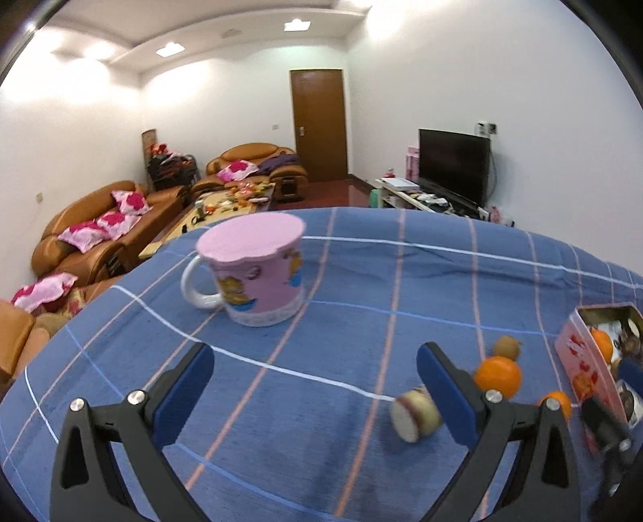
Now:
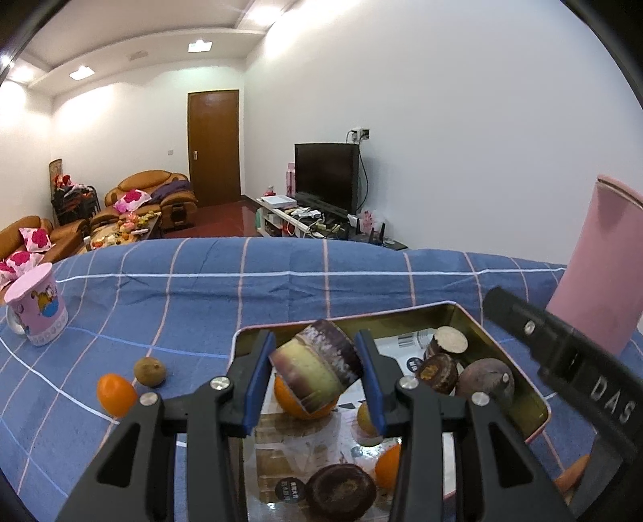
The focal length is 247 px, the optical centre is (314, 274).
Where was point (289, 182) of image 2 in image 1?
[410, 167]
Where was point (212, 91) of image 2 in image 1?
[315, 69]
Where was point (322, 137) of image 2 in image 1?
[445, 125]
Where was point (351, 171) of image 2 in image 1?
[482, 164]
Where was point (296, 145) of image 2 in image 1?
[421, 131]
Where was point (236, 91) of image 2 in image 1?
[340, 71]
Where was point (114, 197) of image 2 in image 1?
[217, 166]
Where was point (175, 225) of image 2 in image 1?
[285, 197]
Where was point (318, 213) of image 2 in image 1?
[445, 201]
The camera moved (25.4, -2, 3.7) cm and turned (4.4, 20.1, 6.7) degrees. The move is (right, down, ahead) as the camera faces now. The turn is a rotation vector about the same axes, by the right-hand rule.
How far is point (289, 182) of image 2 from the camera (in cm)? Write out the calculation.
Match in image 1: (410, 167)
Lens distortion: too large to triangulate
Depth by eye ≈ 216.8 cm
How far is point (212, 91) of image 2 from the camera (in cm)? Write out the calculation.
Match in image 1: (315, 69)
Lens distortion: too large to triangulate
Depth by eye ≈ 299.6 cm
